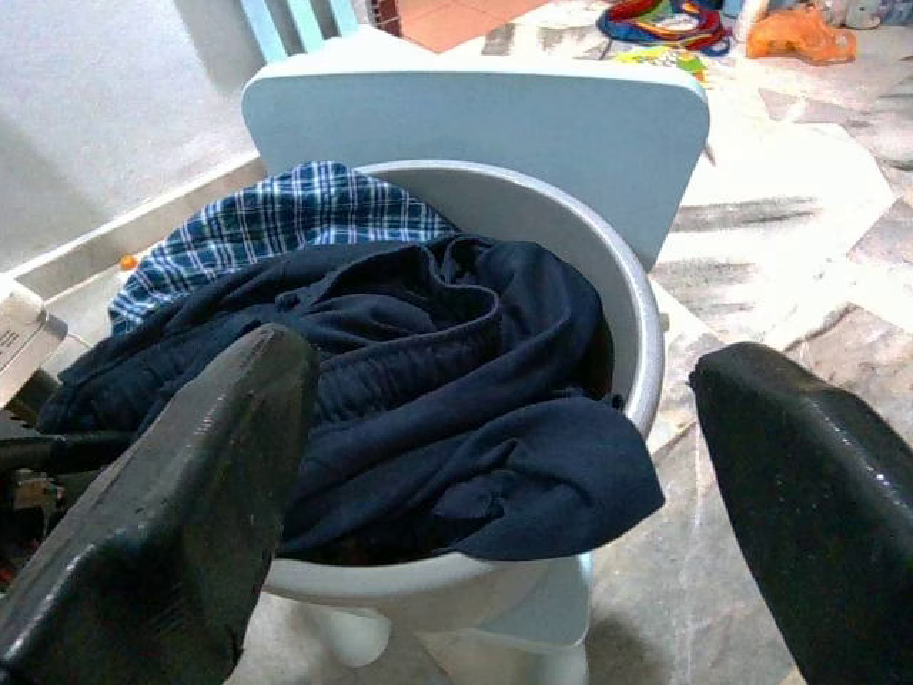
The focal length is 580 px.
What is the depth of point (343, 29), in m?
1.27
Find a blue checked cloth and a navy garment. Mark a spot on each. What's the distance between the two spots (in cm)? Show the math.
Blue checked cloth: pixel (321, 203), depth ≈ 45.4 cm
Navy garment: pixel (461, 435), depth ≈ 31.9 cm
Offset across the image ≈ 19.5 cm
Depth offset = 45.4 − 31.9 = 13.5 cm
Distance = √(offset across the image² + depth offset²) = √(19.5² + 13.5²) = 23.7 cm
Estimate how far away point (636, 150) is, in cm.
45.2
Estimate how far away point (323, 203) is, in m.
0.45
